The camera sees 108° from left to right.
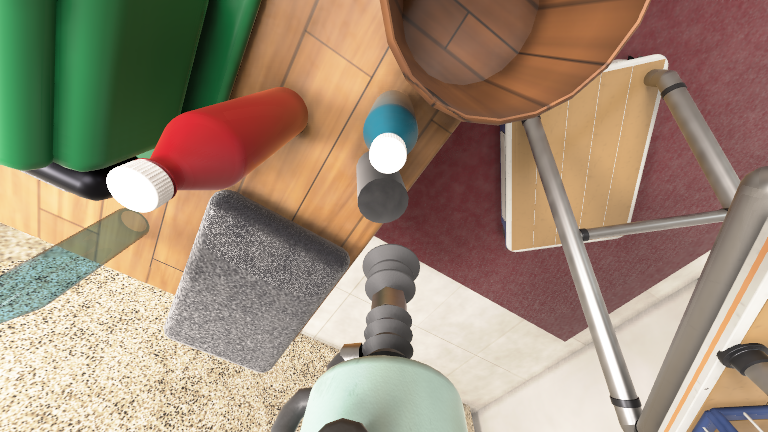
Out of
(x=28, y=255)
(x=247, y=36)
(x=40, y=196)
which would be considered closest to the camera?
(x=247, y=36)

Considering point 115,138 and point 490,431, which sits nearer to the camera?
point 115,138

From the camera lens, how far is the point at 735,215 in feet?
1.12

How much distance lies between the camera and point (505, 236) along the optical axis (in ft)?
4.34

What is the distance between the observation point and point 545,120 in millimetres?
1029

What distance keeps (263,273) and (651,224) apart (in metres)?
0.98

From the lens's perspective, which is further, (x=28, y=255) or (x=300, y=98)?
(x=28, y=255)

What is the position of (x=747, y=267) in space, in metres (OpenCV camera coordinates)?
(0.434, 0.062, 0.338)

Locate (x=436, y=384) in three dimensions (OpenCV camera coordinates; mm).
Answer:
(12, 38, 63)

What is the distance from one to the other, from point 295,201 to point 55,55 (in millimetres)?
328

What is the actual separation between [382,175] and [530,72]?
0.705 ft

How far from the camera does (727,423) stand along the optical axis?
42.8 cm

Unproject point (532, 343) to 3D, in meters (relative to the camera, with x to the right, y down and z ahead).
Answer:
(0.983, 0.844, 1.871)

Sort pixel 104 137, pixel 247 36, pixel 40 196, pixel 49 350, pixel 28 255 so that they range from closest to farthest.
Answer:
pixel 104 137 → pixel 247 36 → pixel 40 196 → pixel 49 350 → pixel 28 255

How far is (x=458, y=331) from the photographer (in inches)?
72.74

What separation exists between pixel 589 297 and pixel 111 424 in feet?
6.00

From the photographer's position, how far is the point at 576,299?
1.64 metres

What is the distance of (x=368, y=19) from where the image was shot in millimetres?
385

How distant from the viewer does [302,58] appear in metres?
0.41

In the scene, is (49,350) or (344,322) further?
(344,322)

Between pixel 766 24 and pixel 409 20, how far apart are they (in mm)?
1466

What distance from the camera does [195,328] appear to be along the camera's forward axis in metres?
0.64

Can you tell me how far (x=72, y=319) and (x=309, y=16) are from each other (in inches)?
72.13
